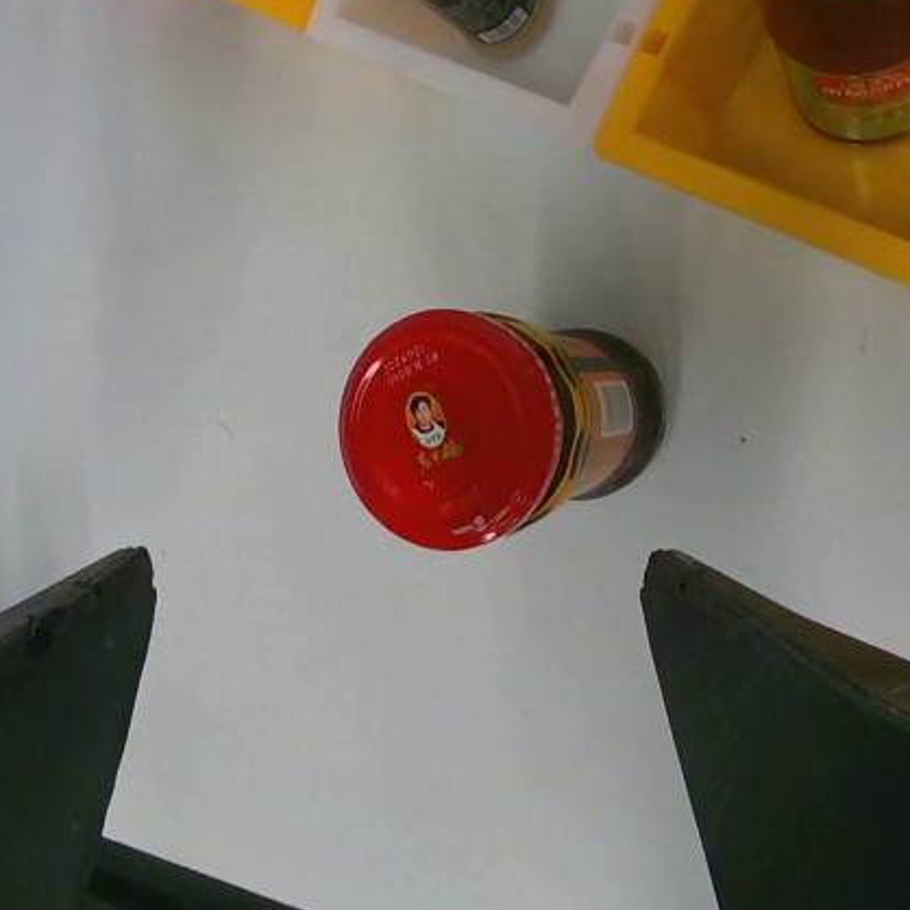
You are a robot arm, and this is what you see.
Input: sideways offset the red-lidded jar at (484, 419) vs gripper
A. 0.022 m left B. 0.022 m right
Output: B
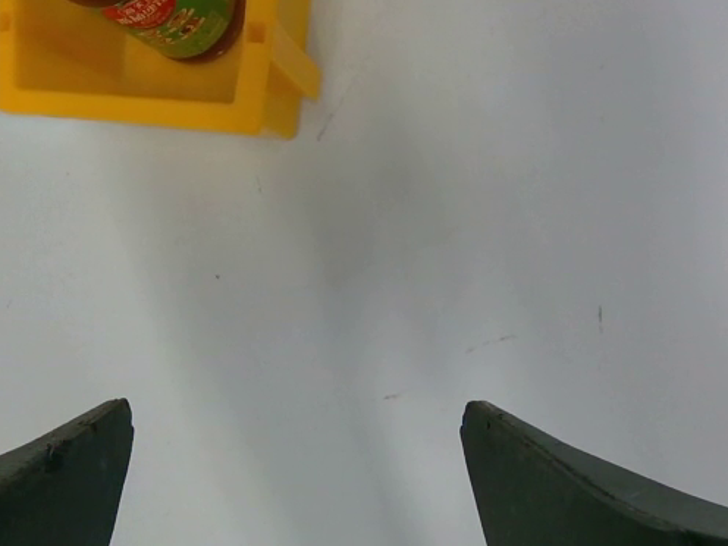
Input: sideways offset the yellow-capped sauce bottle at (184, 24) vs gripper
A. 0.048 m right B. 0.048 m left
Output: B
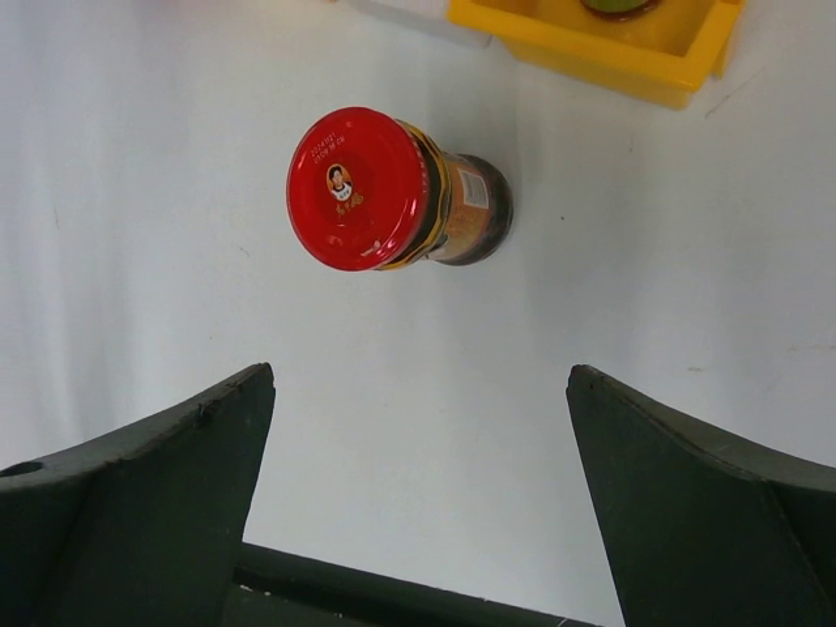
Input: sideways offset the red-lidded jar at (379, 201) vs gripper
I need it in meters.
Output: 0.016 m left.
